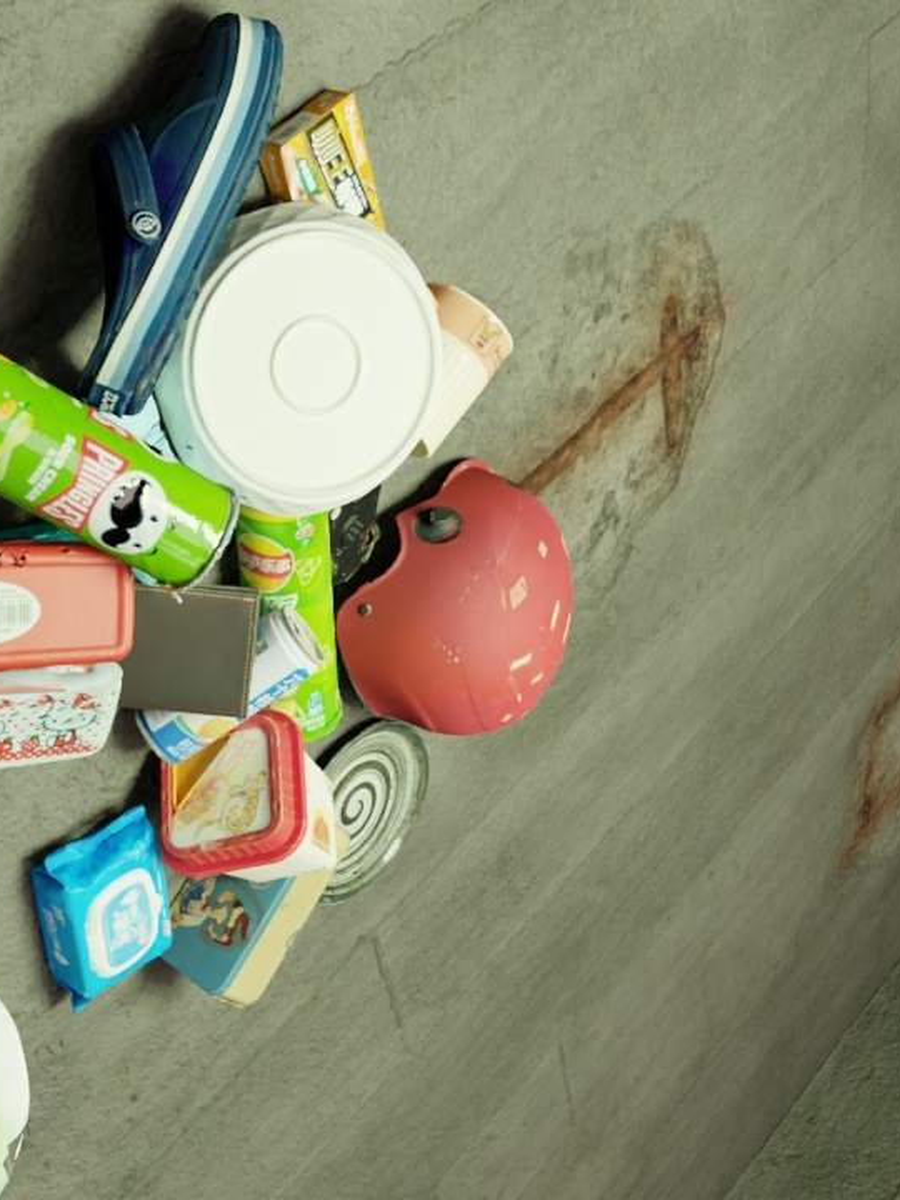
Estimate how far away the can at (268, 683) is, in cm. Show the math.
Edges: (151, 750), (311, 628)
Real size across the view ≈ 14.3 cm
Size in the image = sqrt((311 - 151)^2 + (750 - 628)^2) = 201 px
Focal length ≈ 1530 px
Distance = focal length * real size / size in the image = 1530 * 14.3 / 201 = 108.9 cm
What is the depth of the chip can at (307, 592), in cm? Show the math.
Edges: (293, 516), (308, 741)
Real size across the view ≈ 16.8 cm
Size in the image = sqrt((308 - 293)^2 + (741 - 516)^2) = 225 px
Distance = focal length * real size / size in the image = 1530 * 16.8 / 225 = 114.2 cm
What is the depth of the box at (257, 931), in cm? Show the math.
Edges: (172, 898), (322, 898)
Real size across the view ≈ 12.1 cm
Size in the image = 322 - 172 = 150 px
Distance = focal length * real size / size in the image = 1530 * 12.1 / 150 = 123.4 cm
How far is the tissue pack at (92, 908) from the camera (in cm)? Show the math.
Edges: (41, 942), (164, 875)
Real size across the view ≈ 10.4 cm
Size in the image = sqrt((164 - 41)^2 + (942 - 875)^2) = 140 px
Distance = focal length * real size / size in the image = 1530 * 10.4 / 140 = 113.7 cm
